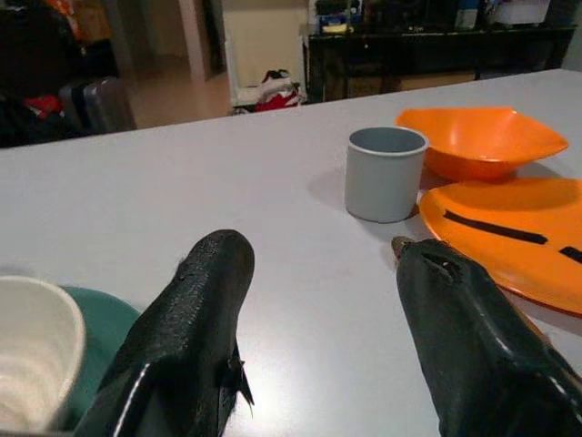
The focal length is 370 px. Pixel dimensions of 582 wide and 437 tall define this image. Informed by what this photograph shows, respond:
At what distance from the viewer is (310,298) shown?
0.996ft

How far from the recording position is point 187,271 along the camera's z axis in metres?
0.07

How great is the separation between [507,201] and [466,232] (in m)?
0.09

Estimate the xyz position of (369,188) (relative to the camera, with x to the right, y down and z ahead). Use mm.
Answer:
(75, -31, 371)

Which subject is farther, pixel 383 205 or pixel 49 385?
pixel 383 205

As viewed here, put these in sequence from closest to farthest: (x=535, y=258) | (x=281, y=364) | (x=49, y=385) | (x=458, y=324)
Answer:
(x=458, y=324)
(x=49, y=385)
(x=281, y=364)
(x=535, y=258)

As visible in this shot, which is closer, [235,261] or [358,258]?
[235,261]

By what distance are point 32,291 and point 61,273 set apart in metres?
0.14

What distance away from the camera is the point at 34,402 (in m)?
0.20

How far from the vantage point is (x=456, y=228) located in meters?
0.37

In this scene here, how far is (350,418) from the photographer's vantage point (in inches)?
8.69

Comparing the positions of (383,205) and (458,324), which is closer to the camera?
(458,324)

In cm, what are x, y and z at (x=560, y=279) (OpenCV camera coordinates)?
(22.3, 4.9, 31.1)

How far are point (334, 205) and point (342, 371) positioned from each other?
0.21 metres

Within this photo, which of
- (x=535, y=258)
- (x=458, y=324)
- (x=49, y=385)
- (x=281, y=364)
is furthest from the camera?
(x=535, y=258)

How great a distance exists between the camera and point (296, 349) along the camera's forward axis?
263 millimetres

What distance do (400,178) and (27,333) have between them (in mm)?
315

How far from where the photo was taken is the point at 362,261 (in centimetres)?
34.0

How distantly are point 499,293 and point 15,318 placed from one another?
254 mm

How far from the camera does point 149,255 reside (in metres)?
0.36

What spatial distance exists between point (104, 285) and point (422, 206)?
0.31 m

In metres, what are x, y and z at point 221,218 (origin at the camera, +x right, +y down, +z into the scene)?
(-0.080, -0.001, 0.409)

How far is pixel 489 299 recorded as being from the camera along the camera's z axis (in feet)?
0.22
